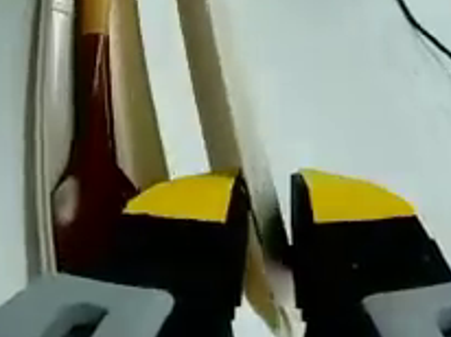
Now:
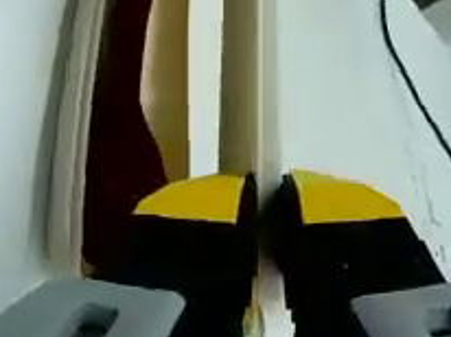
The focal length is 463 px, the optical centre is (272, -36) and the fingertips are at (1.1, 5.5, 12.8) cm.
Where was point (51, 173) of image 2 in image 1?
[36, 227]
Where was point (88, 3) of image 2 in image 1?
[43, 74]
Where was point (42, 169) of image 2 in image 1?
[29, 228]
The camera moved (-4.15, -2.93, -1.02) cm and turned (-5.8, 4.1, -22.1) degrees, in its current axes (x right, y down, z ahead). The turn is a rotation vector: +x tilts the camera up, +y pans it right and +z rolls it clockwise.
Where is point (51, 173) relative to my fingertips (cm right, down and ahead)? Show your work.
Match in image 1: (36, 227)
Lens distortion: too large to triangulate
Estimated depth ≈ 13.9 cm
Right of the camera ≈ -7.8 cm
Down from the camera ≈ 7.5 cm
From the fingertips = (right, down, depth) - fingertips = (-7.8, 7.5, 13.9) - (1.1, 5.5, 12.8) = (-8.9, 2.0, 1.1) cm
Between the fingers? no
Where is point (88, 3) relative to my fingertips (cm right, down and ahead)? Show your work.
Match in image 1: (43, 74)
Lens distortion: too large to triangulate
Estimated depth ≈ 18.5 cm
Right of the camera ≈ -7.8 cm
Down from the camera ≈ 1.7 cm
From the fingertips = (right, down, depth) - fingertips = (-7.8, 1.7, 18.5) - (1.1, 5.5, 12.8) = (-8.9, -3.8, 5.7) cm
Between the fingers? no
